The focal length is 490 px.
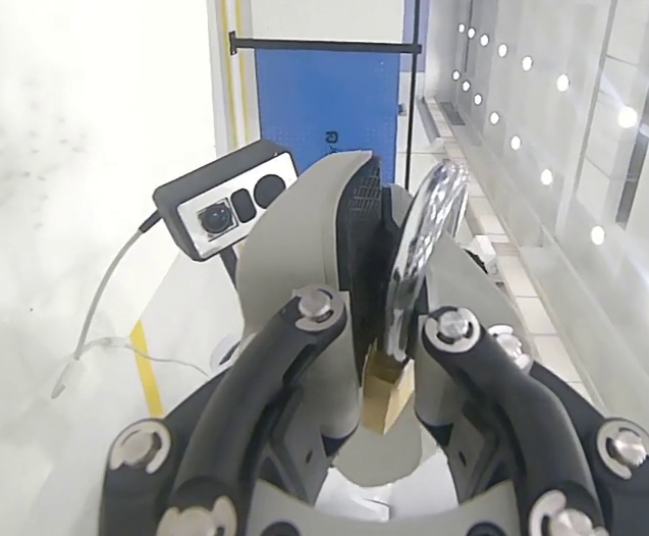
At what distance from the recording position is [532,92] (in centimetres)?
900.6

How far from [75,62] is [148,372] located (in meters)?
2.015

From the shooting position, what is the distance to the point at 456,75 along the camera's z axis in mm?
10545

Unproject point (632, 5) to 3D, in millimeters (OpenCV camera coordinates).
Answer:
(4799, -4089, 6565)

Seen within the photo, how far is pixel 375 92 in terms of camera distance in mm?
3006

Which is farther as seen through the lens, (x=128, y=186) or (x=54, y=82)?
(x=128, y=186)

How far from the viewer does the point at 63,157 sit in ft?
1.112

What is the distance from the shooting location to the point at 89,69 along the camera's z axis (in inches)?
14.03

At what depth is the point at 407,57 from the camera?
2.915 m

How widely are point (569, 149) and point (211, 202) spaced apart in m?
9.402

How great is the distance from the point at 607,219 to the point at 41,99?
29.417 ft

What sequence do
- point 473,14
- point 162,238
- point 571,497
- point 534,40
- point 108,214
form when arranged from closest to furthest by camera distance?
point 571,497
point 108,214
point 162,238
point 534,40
point 473,14

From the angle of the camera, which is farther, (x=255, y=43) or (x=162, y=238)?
(x=255, y=43)

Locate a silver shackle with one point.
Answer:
(427, 233)

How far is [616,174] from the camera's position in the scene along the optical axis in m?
7.396

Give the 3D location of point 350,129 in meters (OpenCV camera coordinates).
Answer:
(0.171, -0.910, 3.159)

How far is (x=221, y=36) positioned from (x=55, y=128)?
2.843 m

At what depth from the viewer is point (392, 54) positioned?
2.864 meters
